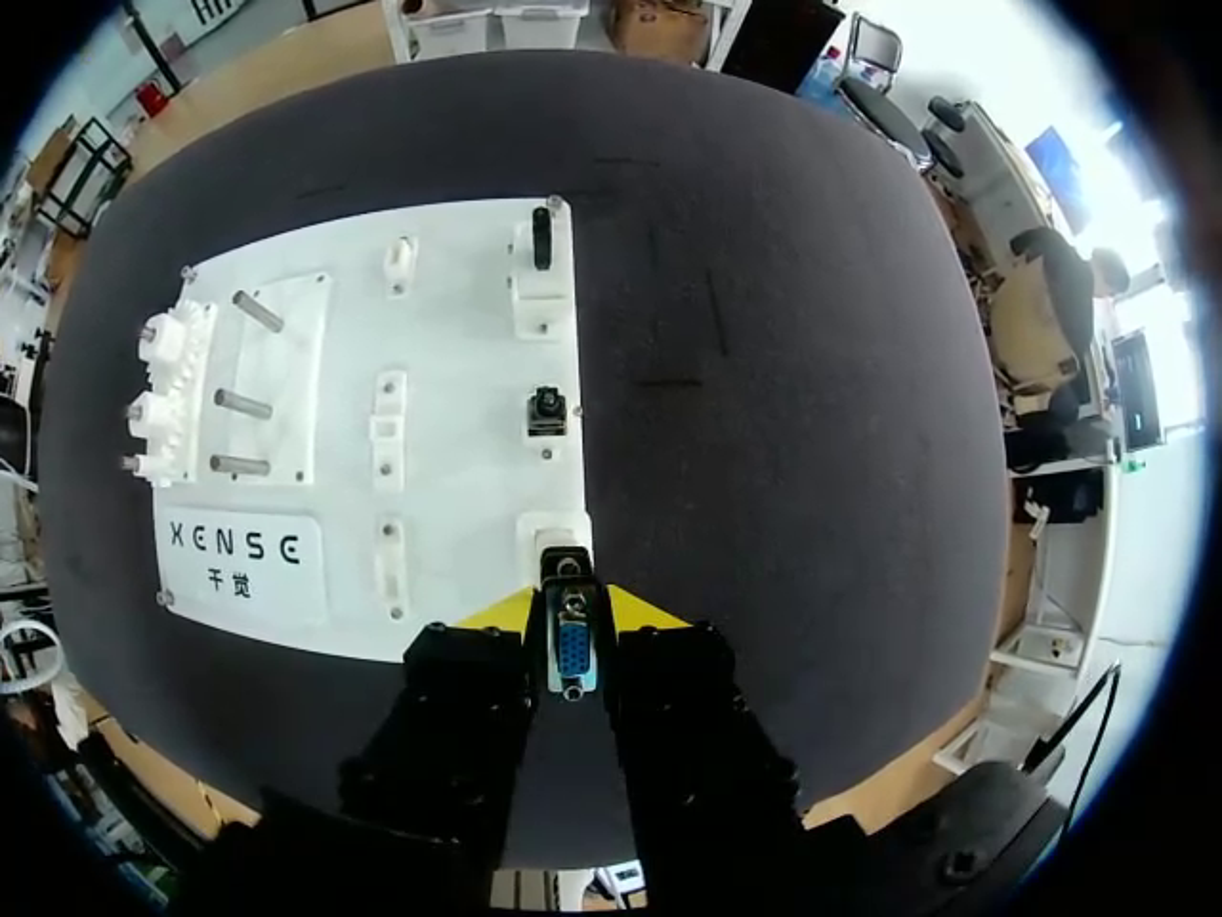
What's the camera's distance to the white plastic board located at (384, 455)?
17.8 cm

